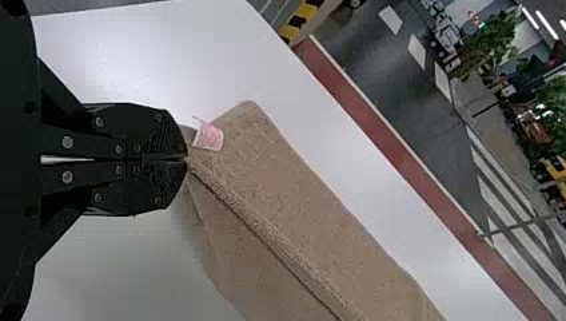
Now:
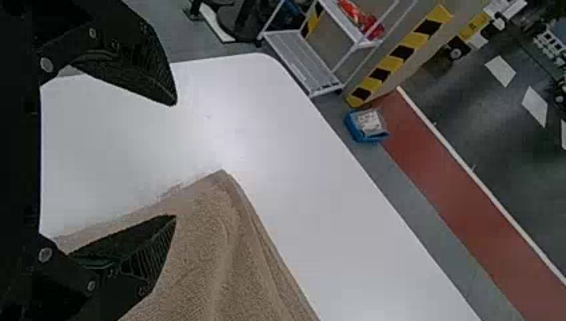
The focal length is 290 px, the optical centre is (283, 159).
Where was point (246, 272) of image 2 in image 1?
[273, 144]
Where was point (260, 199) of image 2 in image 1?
[267, 102]
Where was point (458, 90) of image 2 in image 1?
[359, 37]
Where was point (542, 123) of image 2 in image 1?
[422, 66]
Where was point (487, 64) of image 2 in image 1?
[380, 13]
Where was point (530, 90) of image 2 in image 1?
[413, 37]
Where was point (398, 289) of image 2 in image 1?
[355, 157]
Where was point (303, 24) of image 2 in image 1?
out of view
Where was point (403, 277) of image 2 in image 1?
[357, 151]
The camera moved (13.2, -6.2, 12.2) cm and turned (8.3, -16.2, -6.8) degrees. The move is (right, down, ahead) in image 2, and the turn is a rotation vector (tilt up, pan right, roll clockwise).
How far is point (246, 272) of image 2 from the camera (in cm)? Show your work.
Same point in image 1: (273, 144)
Lens distortion: small
Without the rotation = (273, 144) rotated by (-8.3, 16.2, 6.8) degrees = (356, 190)
Disparity in x = 356 - 246 = 110 px
Pixels from centre = 356 - 283 = 73 px
Depth = (focal length * move right - pixels from centre * move ahead) / disparity = (290 * 13.2 - 73 * 12.2) / 110 = (3828 - 890.6) / 110 = 2937.4 / 110 = 26.7 cm
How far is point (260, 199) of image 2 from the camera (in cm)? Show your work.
Same point in image 1: (267, 102)
Lens distortion: small
Without the rotation = (267, 102) rotated by (-8.3, 16.2, 6.8) degrees = (354, 147)
Disparity in x = 354 - 260 = 94 px
Pixels from centre = 354 - 283 = 71 px
Depth = (focal length * move right - pixels from centre * move ahead) / disparity = (290 * 13.2 - 71 * 12.2) / 94 = (3828 - 866.2) / 94 = 2961.8 / 94 = 31.5 cm
